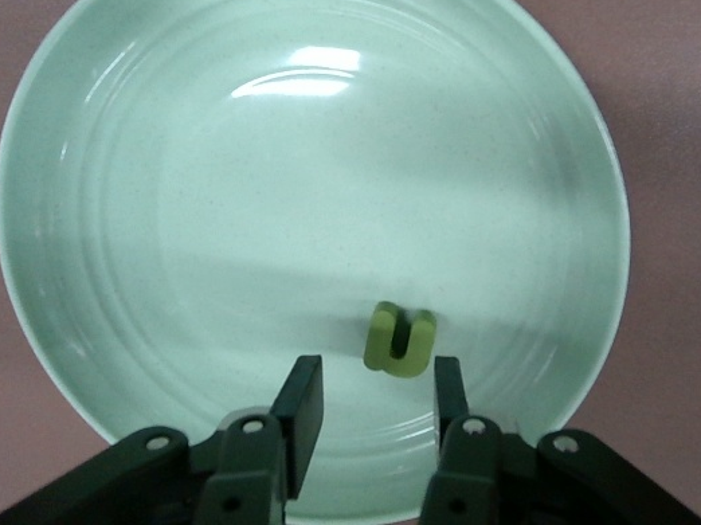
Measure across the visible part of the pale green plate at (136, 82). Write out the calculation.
Actual span ≈ 19.4 cm
Opposite edges: (22, 82), (608, 349)
Span in the image = √((608 − 22)² + (349 − 82)²) = 644 px
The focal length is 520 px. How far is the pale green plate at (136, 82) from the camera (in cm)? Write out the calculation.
Depth = focal length × actual span ÷ span in the image = 520 × 19.4 ÷ 644 = 15.7 cm
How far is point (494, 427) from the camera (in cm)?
11.8
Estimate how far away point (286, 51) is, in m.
0.17
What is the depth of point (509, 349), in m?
0.18
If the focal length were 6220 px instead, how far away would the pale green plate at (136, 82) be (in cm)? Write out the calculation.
Depth = focal length × actual span ÷ span in the image = 6220 × 19.4 ÷ 644 = 187.4 cm
